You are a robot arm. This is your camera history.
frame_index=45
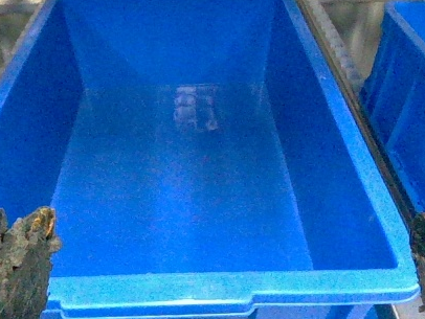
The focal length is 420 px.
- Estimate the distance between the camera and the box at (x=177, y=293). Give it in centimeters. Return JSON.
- {"result_cm": 26.6}
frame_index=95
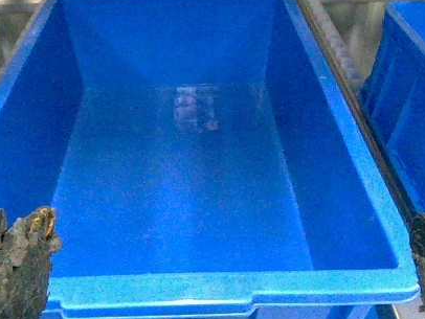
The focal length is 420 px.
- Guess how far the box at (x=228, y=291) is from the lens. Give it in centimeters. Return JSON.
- {"result_cm": 26.8}
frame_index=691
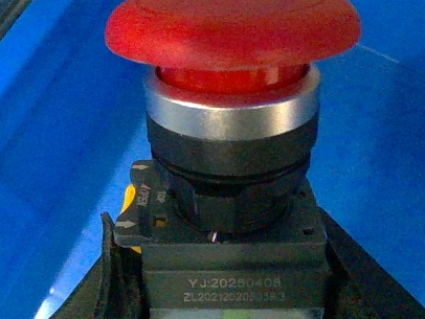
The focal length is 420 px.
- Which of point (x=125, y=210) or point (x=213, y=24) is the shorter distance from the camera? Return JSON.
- {"result": "point (x=213, y=24)"}
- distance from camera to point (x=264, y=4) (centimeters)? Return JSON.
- {"result_cm": 6.8}
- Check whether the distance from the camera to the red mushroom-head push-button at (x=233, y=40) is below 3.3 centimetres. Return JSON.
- {"result": false}
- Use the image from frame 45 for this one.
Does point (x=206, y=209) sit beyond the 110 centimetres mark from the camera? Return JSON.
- {"result": false}
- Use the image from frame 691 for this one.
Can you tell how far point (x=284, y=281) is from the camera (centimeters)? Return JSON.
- {"result_cm": 7.8}
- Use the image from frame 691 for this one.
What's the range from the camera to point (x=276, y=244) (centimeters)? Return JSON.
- {"result_cm": 7.6}
